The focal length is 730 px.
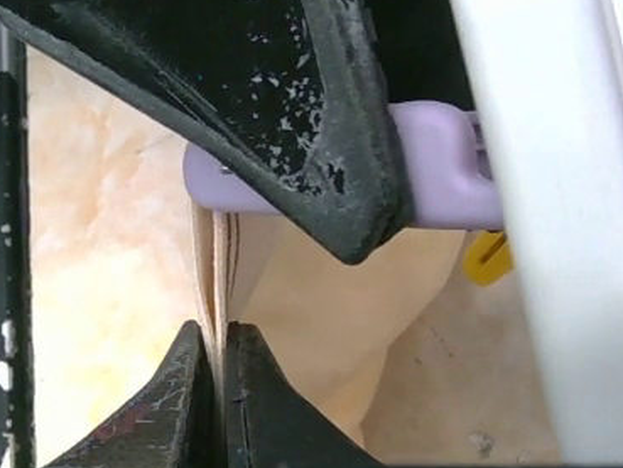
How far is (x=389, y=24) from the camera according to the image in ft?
0.363

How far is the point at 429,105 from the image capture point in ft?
0.291

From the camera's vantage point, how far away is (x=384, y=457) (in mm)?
264

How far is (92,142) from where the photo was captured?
0.319m

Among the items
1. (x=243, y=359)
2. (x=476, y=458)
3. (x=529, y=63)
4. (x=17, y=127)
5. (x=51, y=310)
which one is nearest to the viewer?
(x=529, y=63)

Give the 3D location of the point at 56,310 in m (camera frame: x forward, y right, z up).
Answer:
(0.291, -0.105, -0.031)

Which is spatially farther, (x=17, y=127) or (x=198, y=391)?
(x=17, y=127)

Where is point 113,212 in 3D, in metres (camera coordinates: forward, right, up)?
(0.306, -0.085, 0.009)

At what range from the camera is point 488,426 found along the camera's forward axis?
267mm

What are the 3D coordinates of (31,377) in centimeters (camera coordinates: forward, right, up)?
(28.3, -11.2, -5.8)

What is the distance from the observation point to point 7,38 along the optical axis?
34.5 cm

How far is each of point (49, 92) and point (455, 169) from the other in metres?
0.287

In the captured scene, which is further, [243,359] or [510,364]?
[510,364]

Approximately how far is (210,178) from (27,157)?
9.13 inches

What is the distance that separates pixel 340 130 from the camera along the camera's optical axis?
87mm

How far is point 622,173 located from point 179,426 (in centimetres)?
5.8

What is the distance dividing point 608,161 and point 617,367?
0.76 inches

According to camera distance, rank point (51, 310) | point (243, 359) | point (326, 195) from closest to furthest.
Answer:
point (326, 195) → point (243, 359) → point (51, 310)

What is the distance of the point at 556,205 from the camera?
7.0cm

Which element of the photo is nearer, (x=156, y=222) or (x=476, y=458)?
(x=476, y=458)

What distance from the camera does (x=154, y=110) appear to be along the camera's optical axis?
10.4cm

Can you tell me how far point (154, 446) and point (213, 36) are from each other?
5.4cm
